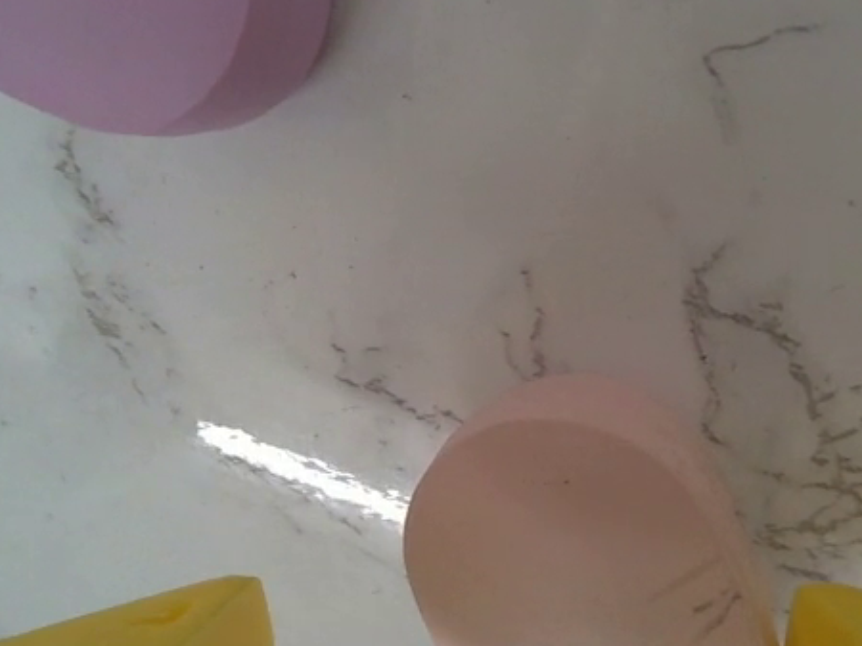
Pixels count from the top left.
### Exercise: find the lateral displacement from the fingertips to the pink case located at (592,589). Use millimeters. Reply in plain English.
Probably 7 millimeters to the right.

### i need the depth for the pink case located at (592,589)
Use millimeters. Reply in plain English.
I'd estimate 90 millimeters.

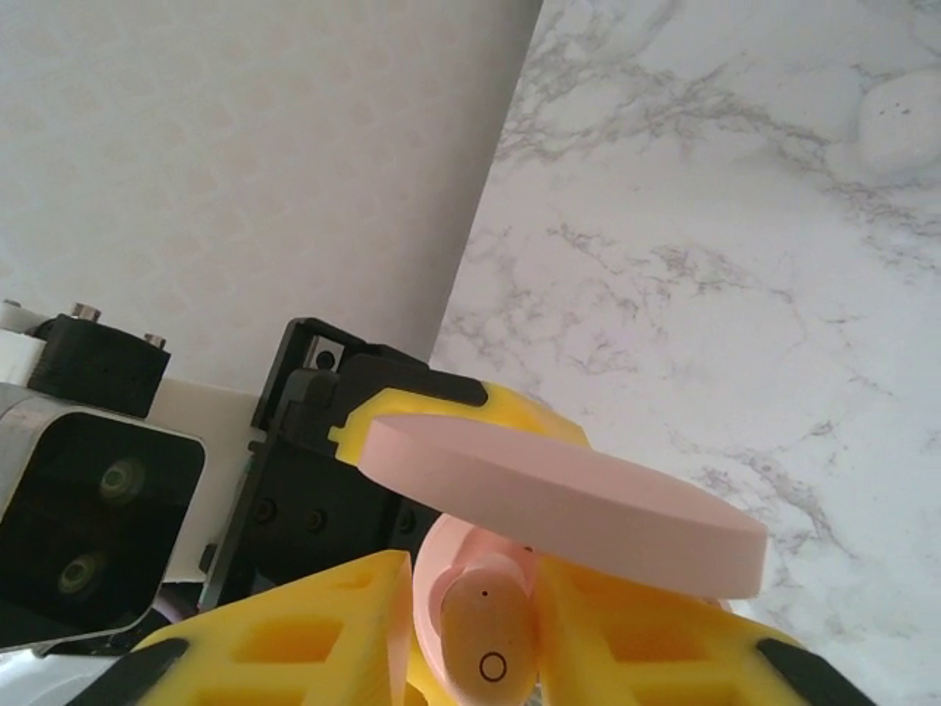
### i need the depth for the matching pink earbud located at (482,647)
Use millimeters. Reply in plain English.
I'd estimate 82 millimeters.

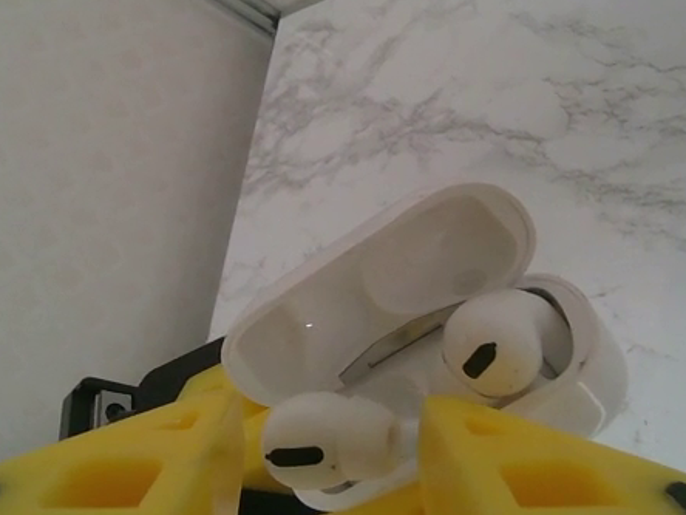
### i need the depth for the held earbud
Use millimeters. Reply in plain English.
I'd estimate 94 millimeters.

